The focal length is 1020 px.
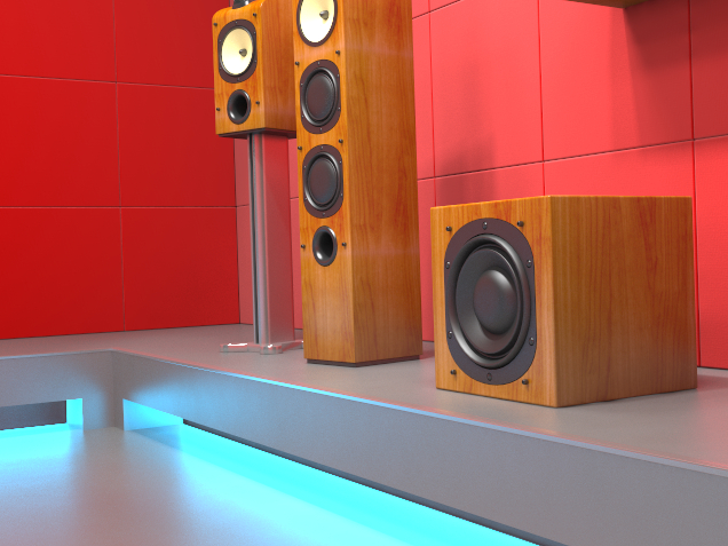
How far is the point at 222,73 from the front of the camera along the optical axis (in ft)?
9.79

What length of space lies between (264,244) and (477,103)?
738 millimetres

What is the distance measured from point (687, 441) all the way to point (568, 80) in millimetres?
1367

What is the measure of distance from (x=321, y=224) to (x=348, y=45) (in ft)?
1.46

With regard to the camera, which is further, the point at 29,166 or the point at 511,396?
the point at 29,166

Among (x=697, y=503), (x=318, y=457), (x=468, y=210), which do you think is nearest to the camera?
(x=697, y=503)

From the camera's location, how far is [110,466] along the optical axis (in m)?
2.63

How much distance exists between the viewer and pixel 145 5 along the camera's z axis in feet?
13.6

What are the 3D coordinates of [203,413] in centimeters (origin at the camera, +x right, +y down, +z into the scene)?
(-41, 36, 261)

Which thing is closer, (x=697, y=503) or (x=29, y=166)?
(x=697, y=503)

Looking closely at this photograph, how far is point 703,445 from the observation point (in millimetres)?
1339

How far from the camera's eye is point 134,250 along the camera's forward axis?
4.13 m

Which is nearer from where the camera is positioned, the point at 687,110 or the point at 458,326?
the point at 458,326

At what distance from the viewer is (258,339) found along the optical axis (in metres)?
3.00

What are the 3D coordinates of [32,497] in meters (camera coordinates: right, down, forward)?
(-0.74, 0.50, 2.31)

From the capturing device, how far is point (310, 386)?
210 cm

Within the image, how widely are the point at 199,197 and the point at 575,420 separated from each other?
2.93 meters

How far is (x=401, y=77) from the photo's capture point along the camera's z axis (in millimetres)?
2558

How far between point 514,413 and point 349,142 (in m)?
0.99

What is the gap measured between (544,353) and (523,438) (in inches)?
10.1

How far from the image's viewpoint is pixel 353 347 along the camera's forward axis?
2452 mm

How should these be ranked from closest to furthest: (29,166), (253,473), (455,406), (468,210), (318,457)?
(455,406), (468,210), (318,457), (253,473), (29,166)

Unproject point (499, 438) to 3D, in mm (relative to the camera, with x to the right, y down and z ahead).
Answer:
(208, 254, 1553)
